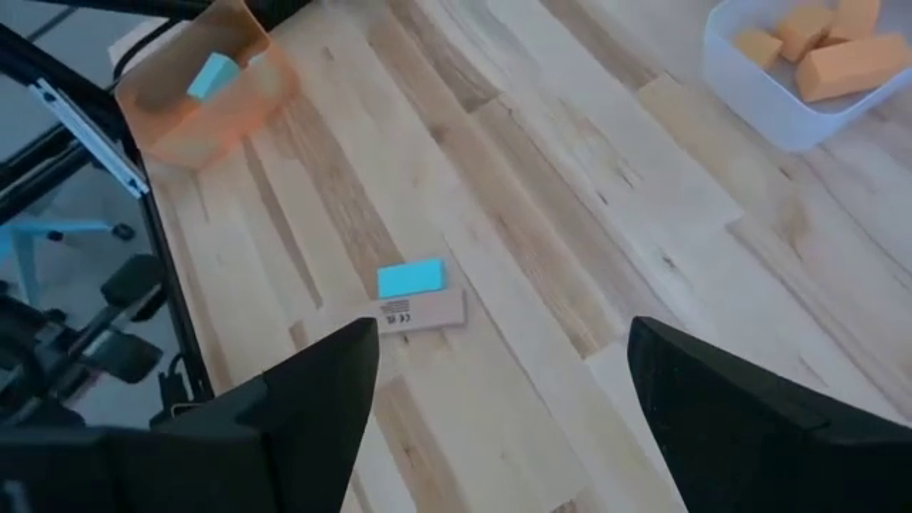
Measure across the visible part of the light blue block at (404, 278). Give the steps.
Real size ≈ 6.2 cm
Edges: (378, 283), (443, 273)
Size in pixels = √((443 - 378)² + (283 - 273)²) = 66 px
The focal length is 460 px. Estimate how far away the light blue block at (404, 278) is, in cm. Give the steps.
Distance = focal length · real size / size in pixels = 460 · 6.2 / 66 = 43.2 cm
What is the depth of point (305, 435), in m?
0.07
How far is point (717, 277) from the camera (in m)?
0.36
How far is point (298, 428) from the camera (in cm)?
6.7
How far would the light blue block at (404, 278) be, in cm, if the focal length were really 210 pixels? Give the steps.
Distance = focal length · real size / size in pixels = 210 · 6.2 / 66 = 19.7 cm
